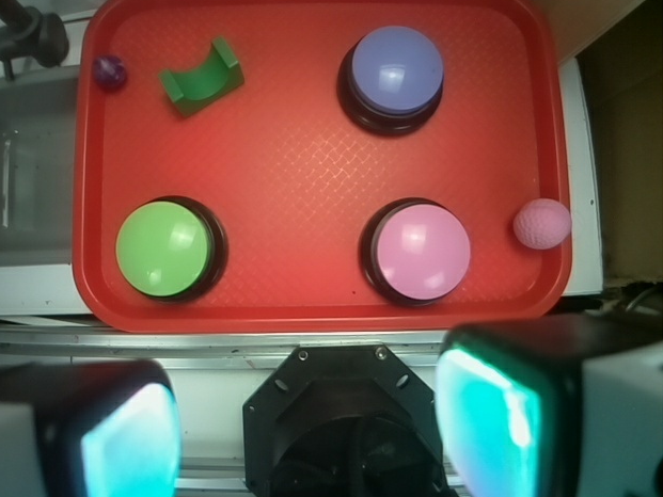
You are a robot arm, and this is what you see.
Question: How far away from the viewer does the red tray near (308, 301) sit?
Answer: The distance between the camera and the red tray near (308, 301) comes out to 11.3 in.

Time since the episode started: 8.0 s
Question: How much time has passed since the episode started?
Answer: 8.0 seconds have passed since the episode started.

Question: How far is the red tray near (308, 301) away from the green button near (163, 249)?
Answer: The estimated distance from the green button near (163, 249) to the red tray near (308, 301) is 4.6 in.

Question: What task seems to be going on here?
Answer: Pressing buttons or handling small objects

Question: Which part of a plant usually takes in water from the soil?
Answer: The roots

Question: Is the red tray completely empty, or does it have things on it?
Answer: The red tray has several things on it.

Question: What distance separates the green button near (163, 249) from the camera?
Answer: The distance between the lens and the green button near (163, 249) is 9.7 in.

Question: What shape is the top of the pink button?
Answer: Round and slightly domed

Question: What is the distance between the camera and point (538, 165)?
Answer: Point (538, 165) sits 12.1 in from the camera.

